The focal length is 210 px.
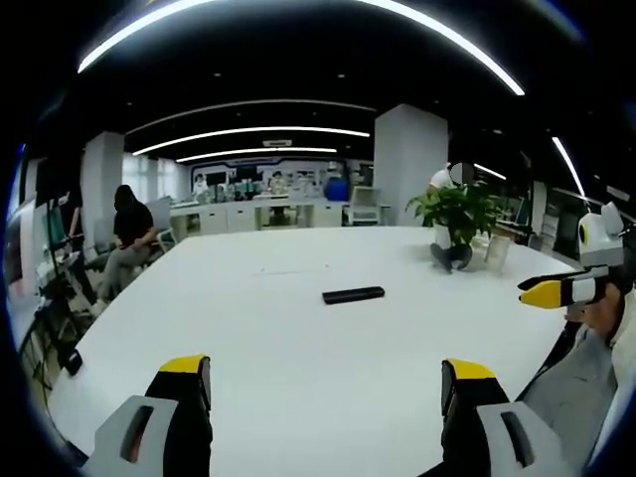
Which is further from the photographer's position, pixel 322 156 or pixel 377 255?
pixel 322 156

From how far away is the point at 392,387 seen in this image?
0.244 m

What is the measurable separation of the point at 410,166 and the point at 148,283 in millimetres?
2953

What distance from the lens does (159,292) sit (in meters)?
0.440

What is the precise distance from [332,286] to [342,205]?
7.607 ft

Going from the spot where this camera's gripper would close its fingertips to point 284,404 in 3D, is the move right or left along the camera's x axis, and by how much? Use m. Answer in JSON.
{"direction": "left", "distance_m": 0.054}

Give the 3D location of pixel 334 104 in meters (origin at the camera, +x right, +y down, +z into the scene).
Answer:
(0.099, -2.450, 2.827)

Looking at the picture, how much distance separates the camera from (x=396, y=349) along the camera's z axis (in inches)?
12.53

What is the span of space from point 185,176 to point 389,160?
15.482ft

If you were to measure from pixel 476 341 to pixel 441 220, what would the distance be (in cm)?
51.8

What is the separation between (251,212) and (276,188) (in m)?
1.453

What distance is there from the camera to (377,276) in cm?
59.5

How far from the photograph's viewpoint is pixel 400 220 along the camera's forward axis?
2764 mm

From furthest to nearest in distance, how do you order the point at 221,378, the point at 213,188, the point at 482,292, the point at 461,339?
the point at 213,188 → the point at 482,292 → the point at 461,339 → the point at 221,378

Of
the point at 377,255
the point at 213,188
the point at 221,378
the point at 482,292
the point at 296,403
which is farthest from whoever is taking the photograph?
the point at 213,188

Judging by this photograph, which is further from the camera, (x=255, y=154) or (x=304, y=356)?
(x=255, y=154)

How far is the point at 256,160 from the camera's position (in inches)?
180.53

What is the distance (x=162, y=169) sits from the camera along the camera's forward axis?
3381mm

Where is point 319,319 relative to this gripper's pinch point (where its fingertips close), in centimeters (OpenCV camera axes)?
(-1.5, 7.9, 27.9)

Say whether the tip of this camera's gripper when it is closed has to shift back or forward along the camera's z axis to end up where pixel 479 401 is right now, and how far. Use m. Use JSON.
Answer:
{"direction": "back", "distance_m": 0.074}

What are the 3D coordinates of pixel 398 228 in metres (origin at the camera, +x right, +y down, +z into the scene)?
(0.441, -0.162, 1.257)

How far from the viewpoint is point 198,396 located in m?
0.060

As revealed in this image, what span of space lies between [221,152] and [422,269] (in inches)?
204.95

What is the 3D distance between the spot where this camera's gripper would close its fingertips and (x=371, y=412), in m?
0.179

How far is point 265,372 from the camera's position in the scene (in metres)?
0.268

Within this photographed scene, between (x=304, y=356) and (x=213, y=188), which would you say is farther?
(x=213, y=188)

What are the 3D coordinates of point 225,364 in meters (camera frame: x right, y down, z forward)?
(-0.163, 0.174, 0.271)
